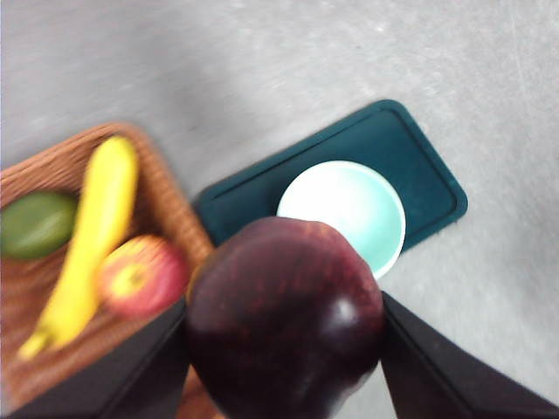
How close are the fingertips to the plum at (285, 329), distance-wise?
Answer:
I estimate 0.031 m.
